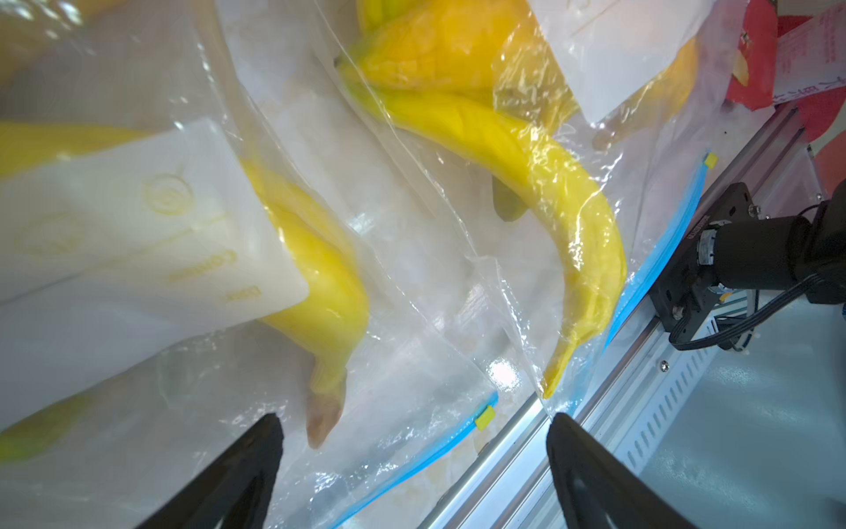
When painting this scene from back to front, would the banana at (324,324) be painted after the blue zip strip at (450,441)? yes
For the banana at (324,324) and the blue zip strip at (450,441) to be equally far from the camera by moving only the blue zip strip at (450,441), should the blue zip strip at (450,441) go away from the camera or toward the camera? toward the camera
